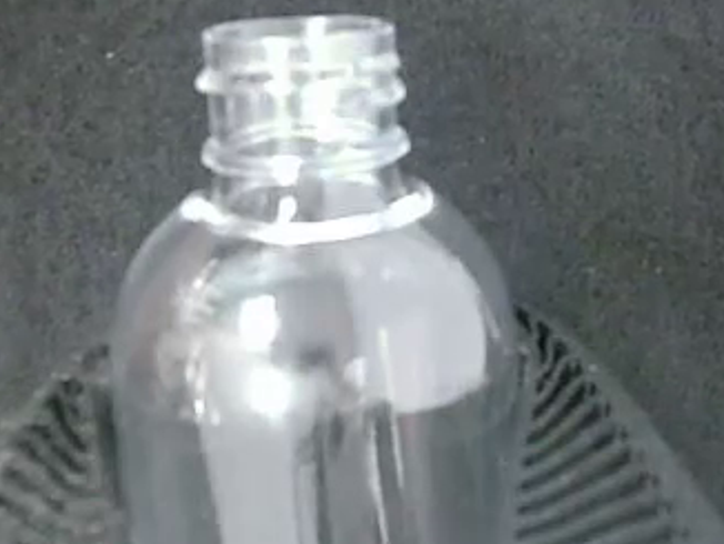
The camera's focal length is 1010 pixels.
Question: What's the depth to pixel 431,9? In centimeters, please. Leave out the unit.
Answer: 17.2

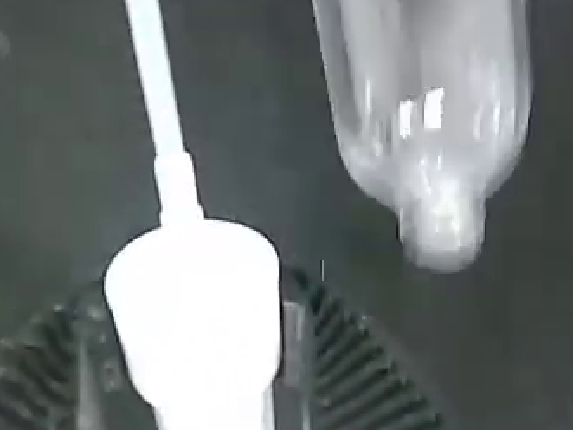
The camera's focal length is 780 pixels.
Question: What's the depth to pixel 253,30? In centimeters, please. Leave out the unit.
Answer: 18.6

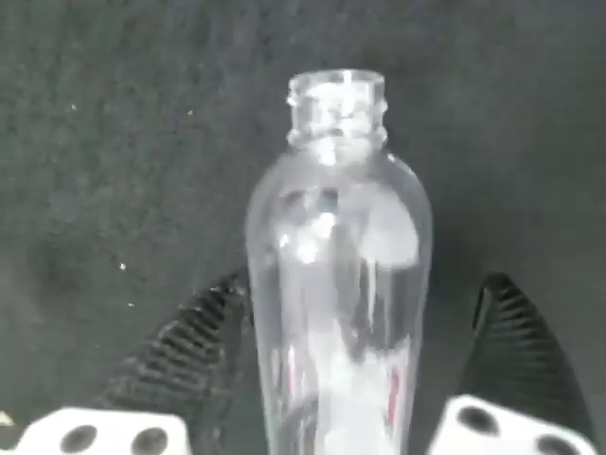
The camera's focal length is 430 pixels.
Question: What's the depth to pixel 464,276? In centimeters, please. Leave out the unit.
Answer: 13.3

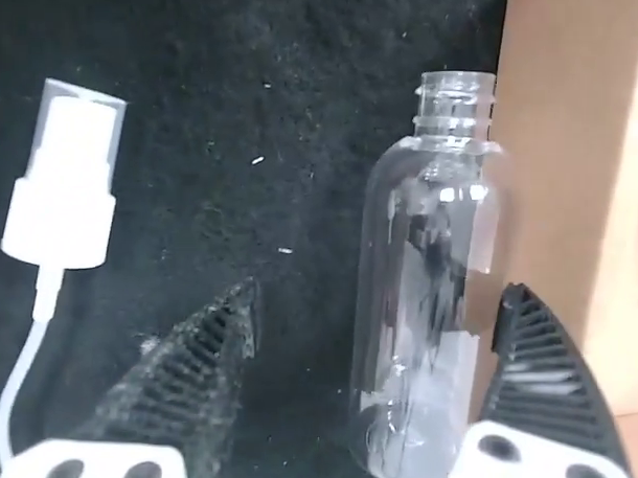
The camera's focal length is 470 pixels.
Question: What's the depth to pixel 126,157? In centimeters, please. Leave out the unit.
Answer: 13.1

